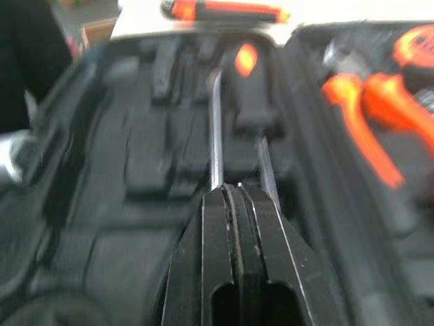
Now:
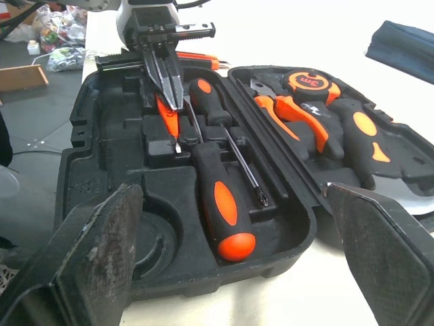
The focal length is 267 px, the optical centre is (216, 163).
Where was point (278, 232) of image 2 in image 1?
out of view
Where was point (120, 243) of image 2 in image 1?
on the gripper
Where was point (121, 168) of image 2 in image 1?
[90, 202]
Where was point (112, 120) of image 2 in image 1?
[110, 114]
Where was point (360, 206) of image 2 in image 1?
on the gripper
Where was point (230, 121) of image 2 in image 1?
[273, 127]
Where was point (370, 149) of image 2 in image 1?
out of view
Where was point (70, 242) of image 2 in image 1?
on the gripper
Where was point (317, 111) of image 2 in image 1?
out of view
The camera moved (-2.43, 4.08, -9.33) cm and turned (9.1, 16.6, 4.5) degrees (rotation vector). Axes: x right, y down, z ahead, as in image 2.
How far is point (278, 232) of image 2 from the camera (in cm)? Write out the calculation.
Same point in image 1: out of view, so can't triangulate
Depth by eye ≈ 17.0 cm
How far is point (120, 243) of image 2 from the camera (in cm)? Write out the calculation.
Same point in image 1: it moves with the camera, so can't triangulate
Depth by eye ≈ 7.4 cm
